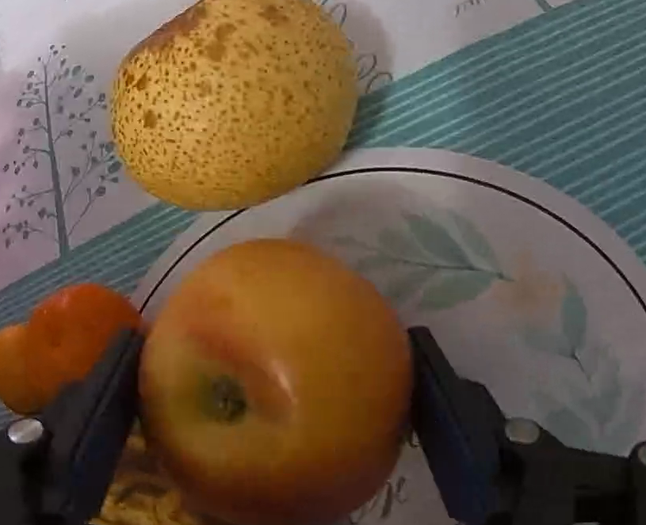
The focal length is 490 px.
[request] Checking: how far is the speckled yellow pear at [235, 94] from my camera right now? Give it in millimeters. Just the number.
[reply] 104
[request] is the spot at [414, 474] more distant from the lens than the red-yellow apple at [274, 379]
[reply] yes
[request] Checking: how far is the spot at [89, 256] from my camera right now? Give it in millimeters. Just the number.
[reply] 180
[request] I'd like the distance from the camera to the white plate at [587, 296]. Give it in millimeters. Just the number.
[reply] 119
